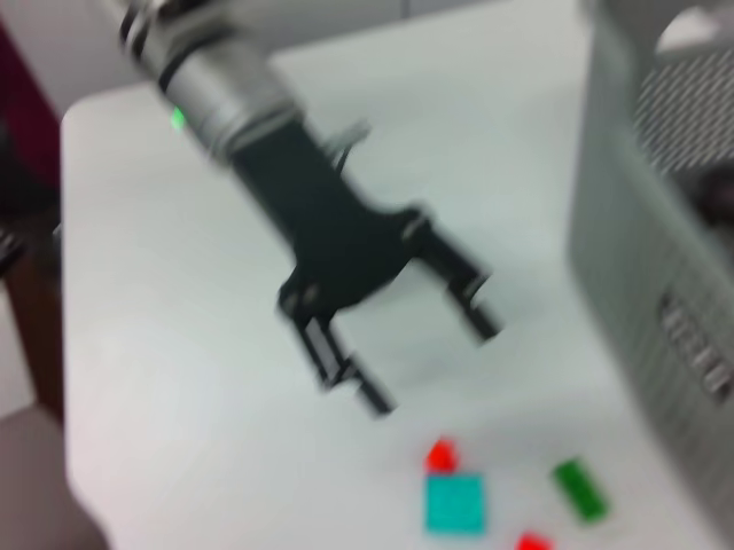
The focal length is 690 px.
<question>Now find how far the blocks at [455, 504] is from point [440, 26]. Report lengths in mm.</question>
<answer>Estimated: 459 mm.</answer>
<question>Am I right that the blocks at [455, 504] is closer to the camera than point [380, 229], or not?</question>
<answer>nope</answer>
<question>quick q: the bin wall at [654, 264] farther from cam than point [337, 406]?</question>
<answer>nope</answer>
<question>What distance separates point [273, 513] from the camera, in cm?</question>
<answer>Approximately 38.5 cm.</answer>
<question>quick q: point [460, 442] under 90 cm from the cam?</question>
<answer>yep</answer>
